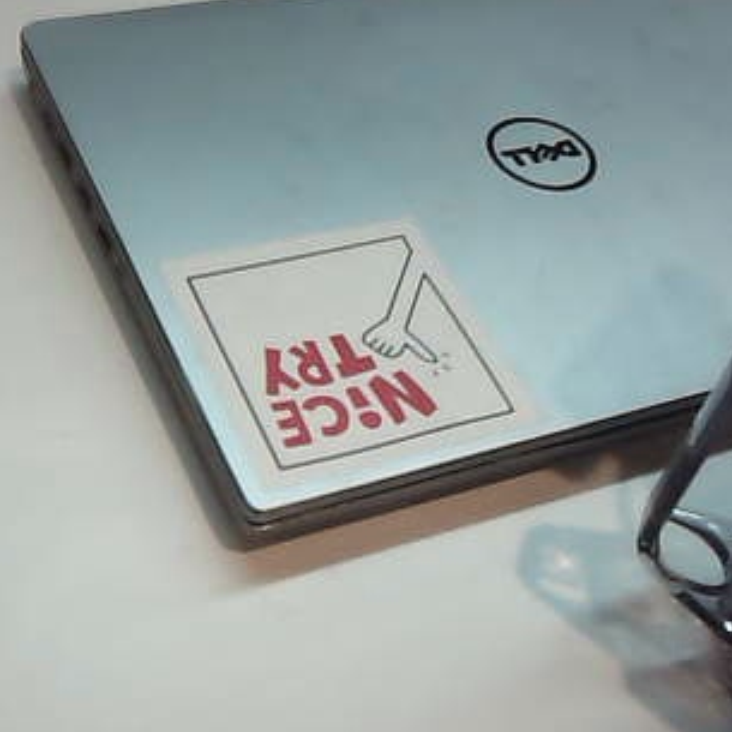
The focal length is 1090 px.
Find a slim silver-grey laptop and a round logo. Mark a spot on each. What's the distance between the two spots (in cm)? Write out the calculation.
Slim silver-grey laptop: pixel (440, 234), depth ≈ 36.3 cm
Round logo: pixel (541, 152), depth ≈ 39.5 cm
Offset in the image plane ≈ 5.6 cm
Depth offset = 39.5 - 36.3 = 3.2 cm
Total distance = √(offset in the image plane² + depth offset²) = √(5.6² + 3.2²) = 6.4 cm
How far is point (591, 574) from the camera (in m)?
0.315
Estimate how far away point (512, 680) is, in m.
0.293
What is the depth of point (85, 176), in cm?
36.2
